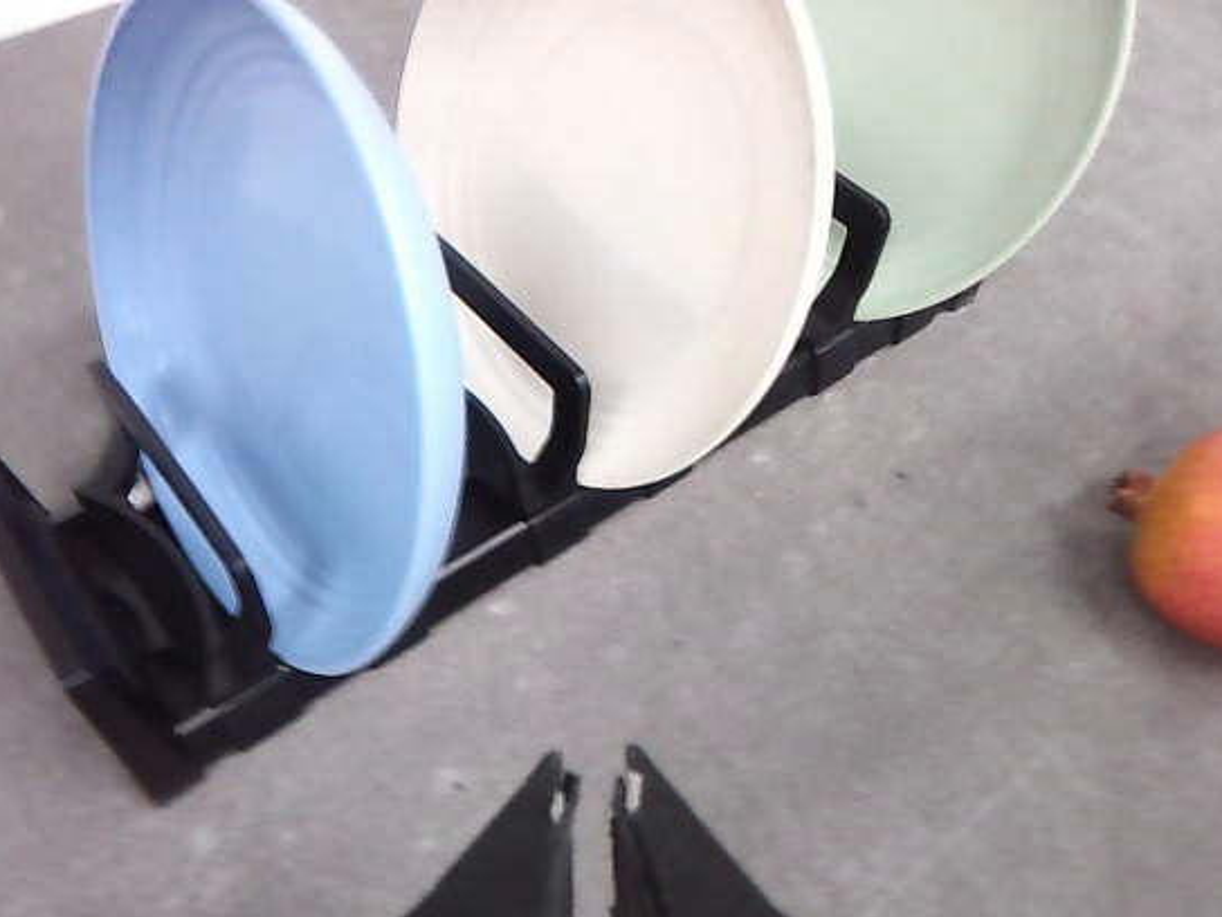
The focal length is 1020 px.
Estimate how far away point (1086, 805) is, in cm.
33.9
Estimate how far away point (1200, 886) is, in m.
0.324
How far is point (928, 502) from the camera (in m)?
0.413
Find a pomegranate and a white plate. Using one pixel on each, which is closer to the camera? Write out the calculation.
Pomegranate: pixel (1220, 533), depth: about 33.3 cm
White plate: pixel (623, 225), depth: about 37.2 cm
Comparison: 33.3 < 37.2
Answer: pomegranate
